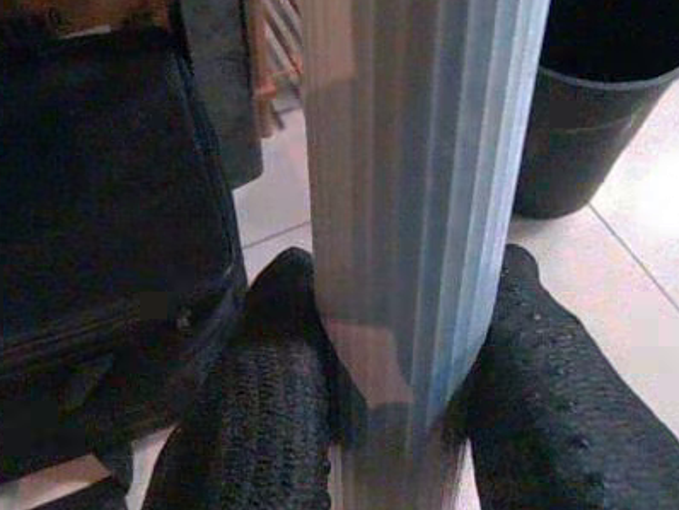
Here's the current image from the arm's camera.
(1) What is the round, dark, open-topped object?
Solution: A bin or bucket.
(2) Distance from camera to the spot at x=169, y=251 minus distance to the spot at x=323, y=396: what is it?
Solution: It's 21.0 inches deeper.
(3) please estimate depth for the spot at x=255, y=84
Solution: About 34.6 inches.
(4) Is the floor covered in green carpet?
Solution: No, it's pale tiles.
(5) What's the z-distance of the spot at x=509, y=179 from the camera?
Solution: The spot at x=509, y=179 sits about 2.6 inches away.
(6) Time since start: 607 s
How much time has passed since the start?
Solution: 607 s
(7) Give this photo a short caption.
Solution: Gripper around a ribbed column
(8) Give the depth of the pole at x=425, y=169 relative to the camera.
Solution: 2.4 inches.
